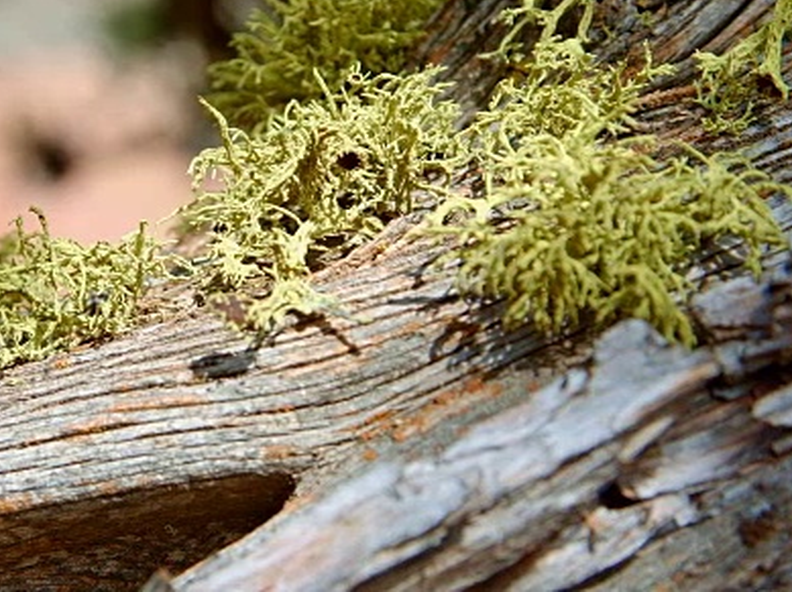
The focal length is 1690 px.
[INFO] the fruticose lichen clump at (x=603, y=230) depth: 23 centimetres
